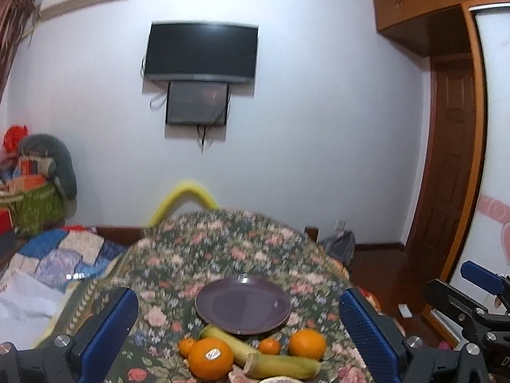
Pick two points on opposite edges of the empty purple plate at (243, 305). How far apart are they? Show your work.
True size ≈ 19.7 cm
Opposite edges: (194, 305), (291, 305)
Size in pixels = 291 - 194 = 97 px
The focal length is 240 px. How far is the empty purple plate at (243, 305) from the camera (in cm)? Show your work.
Depth = focal length * true size / size in pixels = 240 * 19.7 / 97 = 48.7 cm
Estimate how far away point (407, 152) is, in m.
1.826
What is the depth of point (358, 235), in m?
2.063
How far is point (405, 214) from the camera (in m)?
2.074
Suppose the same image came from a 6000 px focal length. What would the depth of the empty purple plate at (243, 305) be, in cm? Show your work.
Depth = focal length * true size / size in pixels = 6000 * 19.7 / 97 = 1218.6 cm
